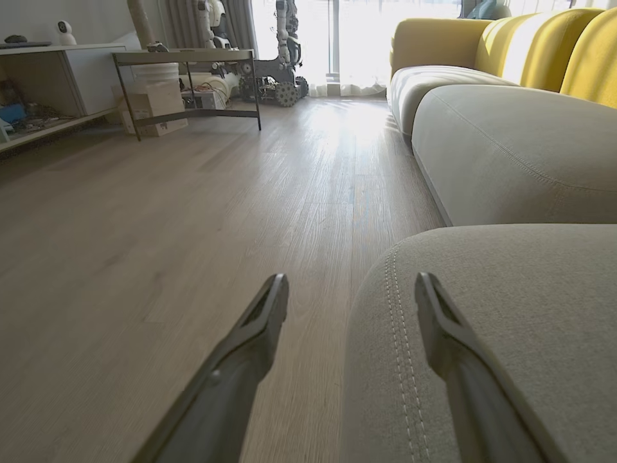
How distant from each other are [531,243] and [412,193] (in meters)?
0.98

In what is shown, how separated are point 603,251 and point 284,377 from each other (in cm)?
50.5

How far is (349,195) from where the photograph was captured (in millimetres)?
1228

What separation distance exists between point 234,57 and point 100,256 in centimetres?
138.0

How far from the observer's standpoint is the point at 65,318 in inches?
29.81

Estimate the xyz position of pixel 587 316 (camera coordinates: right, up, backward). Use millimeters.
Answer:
(179, -55, -184)

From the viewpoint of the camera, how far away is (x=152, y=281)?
0.85 meters

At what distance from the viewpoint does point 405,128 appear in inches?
61.32

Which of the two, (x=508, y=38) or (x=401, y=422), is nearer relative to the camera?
(x=401, y=422)

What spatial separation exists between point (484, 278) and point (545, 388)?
0.09m

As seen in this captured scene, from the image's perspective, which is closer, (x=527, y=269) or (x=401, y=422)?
(x=401, y=422)

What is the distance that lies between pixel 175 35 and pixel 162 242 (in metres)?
2.89

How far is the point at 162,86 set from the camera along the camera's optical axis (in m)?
2.06

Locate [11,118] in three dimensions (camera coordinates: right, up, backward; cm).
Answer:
(-138.3, 52.8, -161.4)

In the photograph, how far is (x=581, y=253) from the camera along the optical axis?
9.50 inches

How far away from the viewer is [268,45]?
318.9cm

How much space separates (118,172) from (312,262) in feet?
3.88

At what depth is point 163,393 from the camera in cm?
57.1

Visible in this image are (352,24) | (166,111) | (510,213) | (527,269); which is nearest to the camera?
(527,269)

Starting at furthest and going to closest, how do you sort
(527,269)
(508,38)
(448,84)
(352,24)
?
(352,24)
(508,38)
(448,84)
(527,269)

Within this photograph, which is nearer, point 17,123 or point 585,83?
point 585,83

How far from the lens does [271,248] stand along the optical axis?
3.089 ft

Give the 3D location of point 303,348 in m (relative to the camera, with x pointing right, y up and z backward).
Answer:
(-0.009, -0.228, -0.628)
